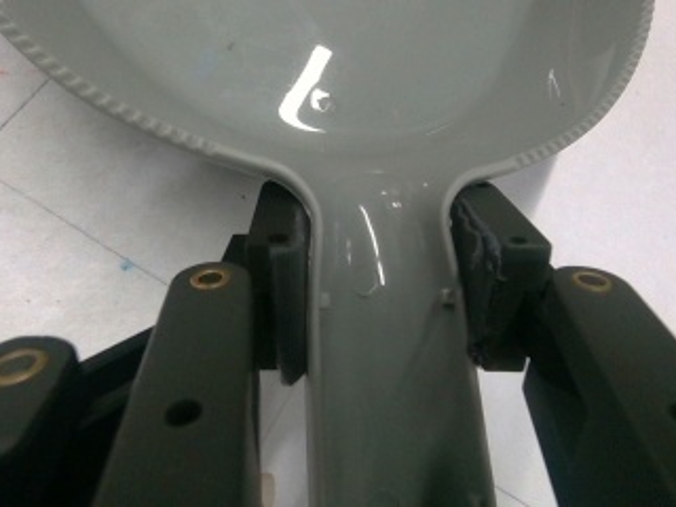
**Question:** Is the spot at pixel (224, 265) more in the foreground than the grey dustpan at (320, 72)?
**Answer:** yes

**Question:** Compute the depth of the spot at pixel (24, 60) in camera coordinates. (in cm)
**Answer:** 11.5 cm

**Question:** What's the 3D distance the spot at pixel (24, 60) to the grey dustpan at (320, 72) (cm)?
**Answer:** 7.4 cm

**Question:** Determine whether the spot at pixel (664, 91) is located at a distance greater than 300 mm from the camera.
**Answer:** no

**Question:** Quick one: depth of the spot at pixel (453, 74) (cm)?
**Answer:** 12.8 cm

